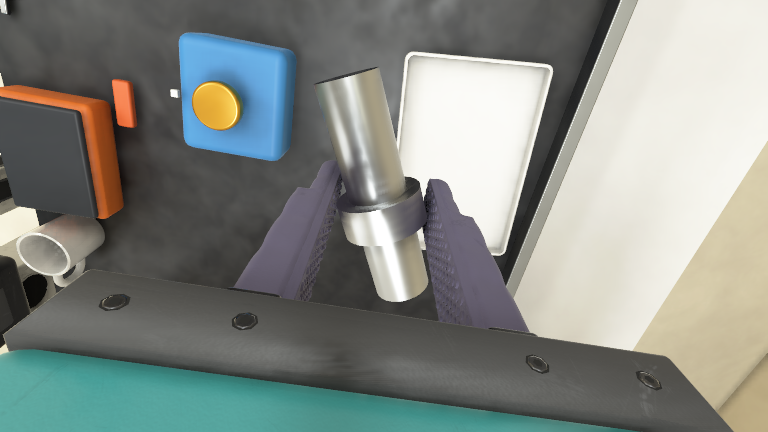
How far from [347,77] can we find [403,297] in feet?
0.369

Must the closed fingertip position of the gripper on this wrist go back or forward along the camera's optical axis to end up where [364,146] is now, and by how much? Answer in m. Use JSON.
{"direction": "back", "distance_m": 0.047}

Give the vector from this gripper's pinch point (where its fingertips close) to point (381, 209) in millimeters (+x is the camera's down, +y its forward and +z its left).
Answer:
(12, -42, 1)

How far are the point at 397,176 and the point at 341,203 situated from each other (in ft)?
0.108

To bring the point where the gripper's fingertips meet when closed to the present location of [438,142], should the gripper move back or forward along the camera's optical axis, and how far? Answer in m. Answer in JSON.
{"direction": "forward", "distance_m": 0.292}

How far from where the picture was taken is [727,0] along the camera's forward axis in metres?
0.496

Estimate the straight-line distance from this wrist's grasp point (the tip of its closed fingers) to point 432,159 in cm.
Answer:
31.7

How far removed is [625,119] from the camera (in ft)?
1.855

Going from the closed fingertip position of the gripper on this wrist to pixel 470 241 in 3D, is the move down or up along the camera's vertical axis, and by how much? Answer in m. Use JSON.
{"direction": "down", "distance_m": 0.025}

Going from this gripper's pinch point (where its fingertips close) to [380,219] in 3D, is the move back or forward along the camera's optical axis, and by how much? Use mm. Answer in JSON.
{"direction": "back", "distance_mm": 40}

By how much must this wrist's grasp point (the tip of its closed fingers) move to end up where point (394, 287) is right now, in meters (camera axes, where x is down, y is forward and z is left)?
(0.052, -0.015, -0.006)

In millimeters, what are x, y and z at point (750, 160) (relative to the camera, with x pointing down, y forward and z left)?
(-89, 590, -590)

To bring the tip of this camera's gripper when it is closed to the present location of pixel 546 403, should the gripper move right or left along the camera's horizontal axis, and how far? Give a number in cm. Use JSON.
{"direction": "right", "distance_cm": 3.0}

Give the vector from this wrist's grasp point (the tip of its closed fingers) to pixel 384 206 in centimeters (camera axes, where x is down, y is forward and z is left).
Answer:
(1.0, -3.9, -0.1)

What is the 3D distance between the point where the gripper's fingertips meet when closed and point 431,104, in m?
0.307

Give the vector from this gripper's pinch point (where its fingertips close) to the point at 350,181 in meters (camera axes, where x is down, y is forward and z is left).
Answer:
(-0.001, -0.036, 0.015)

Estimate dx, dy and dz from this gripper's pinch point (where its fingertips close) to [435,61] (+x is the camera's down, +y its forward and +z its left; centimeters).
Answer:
(-17.7, 24.8, -6.4)

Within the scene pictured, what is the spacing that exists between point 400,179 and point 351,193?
24 millimetres

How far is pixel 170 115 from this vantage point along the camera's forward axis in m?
0.493

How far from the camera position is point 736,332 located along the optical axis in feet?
5.818
